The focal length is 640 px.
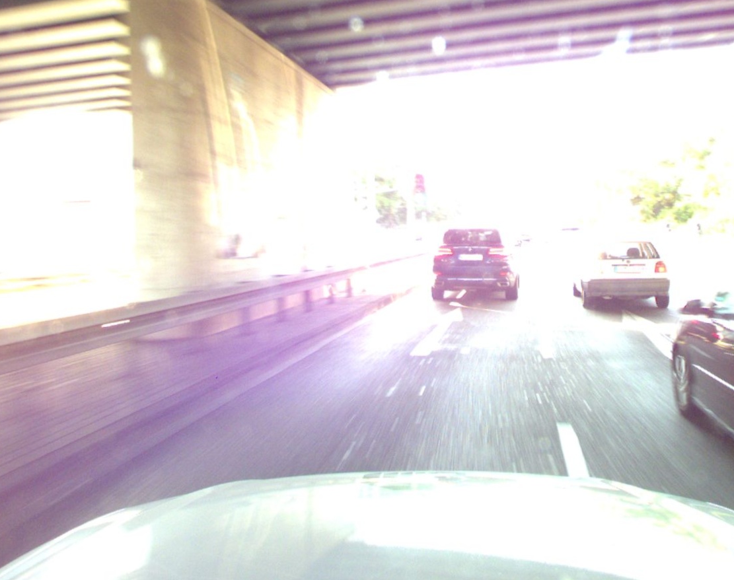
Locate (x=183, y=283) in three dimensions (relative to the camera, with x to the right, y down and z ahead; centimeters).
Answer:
(-246, -12, 885)

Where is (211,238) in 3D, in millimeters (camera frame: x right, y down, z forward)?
(-2162, -732, 9137)

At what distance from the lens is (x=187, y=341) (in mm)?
8605

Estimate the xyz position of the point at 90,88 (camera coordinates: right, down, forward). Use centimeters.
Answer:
(-677, -489, 1577)

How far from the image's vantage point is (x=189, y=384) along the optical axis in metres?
6.14

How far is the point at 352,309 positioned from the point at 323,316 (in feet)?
3.31

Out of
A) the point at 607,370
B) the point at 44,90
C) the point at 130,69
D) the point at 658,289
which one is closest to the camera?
the point at 607,370

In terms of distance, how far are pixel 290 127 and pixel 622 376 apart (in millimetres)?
7892

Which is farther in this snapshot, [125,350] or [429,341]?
[429,341]

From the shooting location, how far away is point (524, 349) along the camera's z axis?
8.32 m

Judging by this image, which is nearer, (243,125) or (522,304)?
(243,125)

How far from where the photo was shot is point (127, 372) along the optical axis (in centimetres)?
673

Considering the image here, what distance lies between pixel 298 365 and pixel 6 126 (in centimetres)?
1718

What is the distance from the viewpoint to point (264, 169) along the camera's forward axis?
10.9 meters

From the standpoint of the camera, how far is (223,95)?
9.43 m

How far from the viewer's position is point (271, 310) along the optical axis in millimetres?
11216

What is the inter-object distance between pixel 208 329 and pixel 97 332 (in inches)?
145

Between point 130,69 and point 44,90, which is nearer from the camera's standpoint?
point 130,69

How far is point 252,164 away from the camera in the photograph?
10.4m

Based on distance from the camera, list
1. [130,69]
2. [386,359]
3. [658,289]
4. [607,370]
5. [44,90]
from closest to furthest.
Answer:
[607,370] → [386,359] → [130,69] → [658,289] → [44,90]

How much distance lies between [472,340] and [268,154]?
4875 millimetres

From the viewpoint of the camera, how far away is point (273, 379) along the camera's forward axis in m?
7.07

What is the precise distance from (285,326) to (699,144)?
77.4 m
